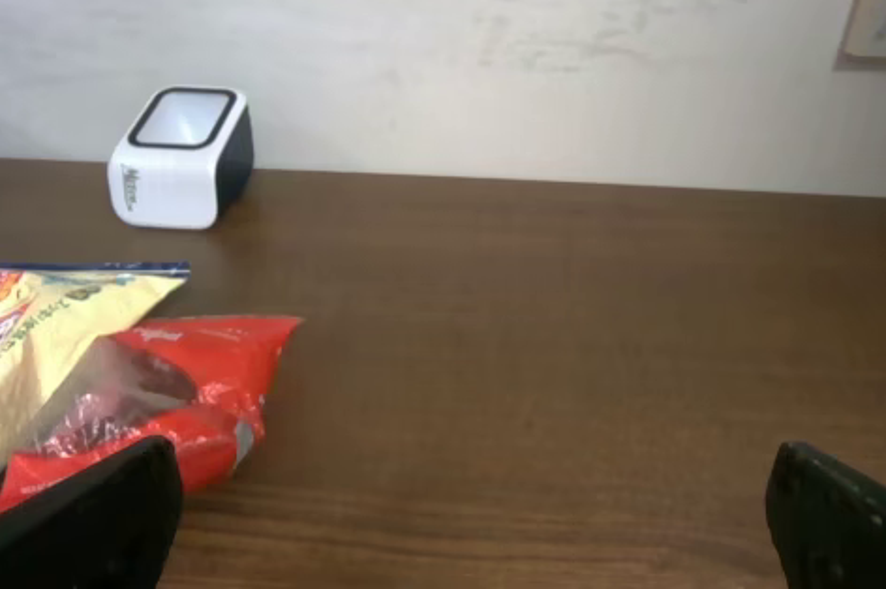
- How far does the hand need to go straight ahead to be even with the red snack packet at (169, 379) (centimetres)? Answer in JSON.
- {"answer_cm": 17.1}
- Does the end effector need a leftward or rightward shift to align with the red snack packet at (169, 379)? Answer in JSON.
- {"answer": "left"}
